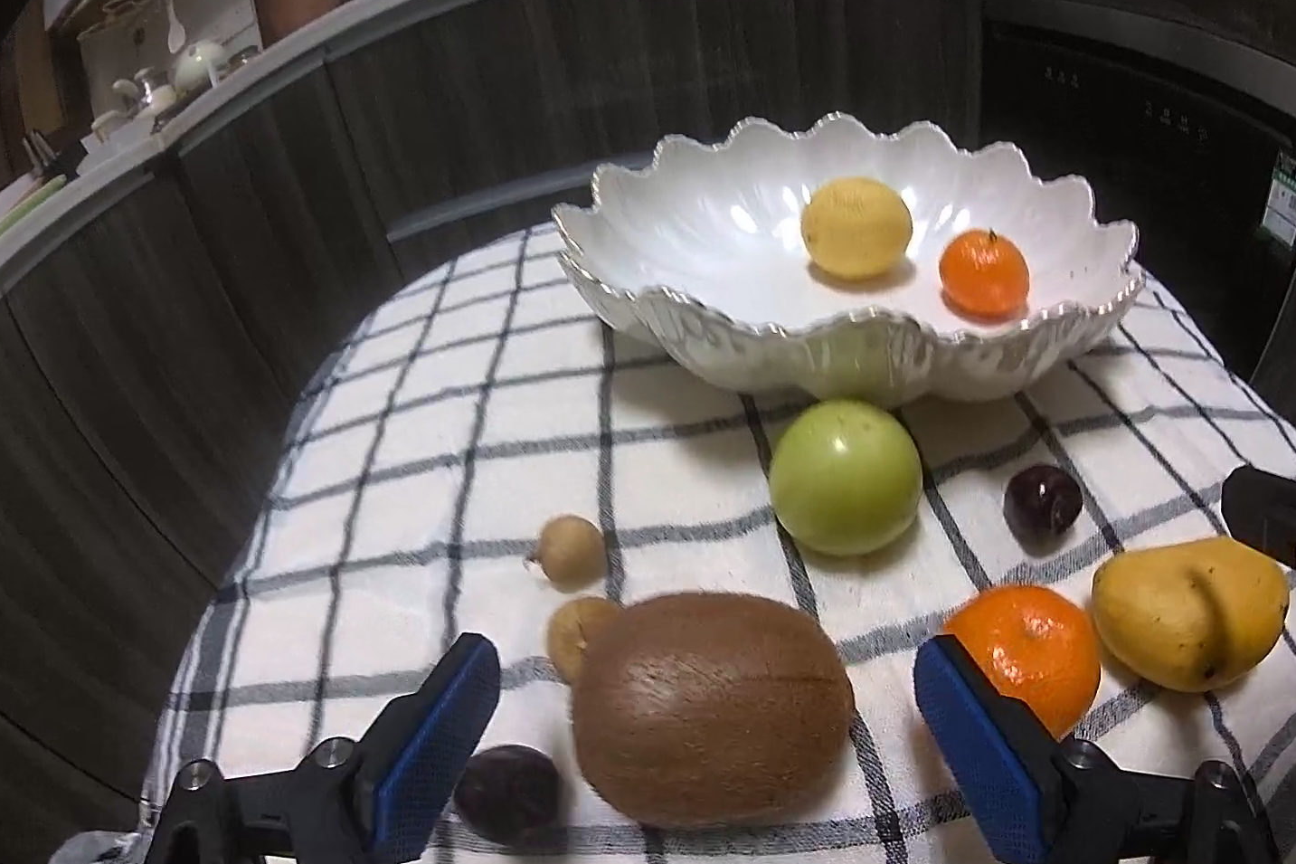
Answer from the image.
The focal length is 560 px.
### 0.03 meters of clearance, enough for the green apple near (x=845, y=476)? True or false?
false

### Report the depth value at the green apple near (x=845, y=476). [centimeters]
15.1 centimeters

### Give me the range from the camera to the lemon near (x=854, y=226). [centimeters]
25.3 centimeters

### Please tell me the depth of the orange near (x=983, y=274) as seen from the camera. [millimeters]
227 millimeters

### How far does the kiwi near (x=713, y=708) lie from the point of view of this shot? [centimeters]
10.1 centimeters

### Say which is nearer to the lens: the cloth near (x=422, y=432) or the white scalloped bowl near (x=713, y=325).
the white scalloped bowl

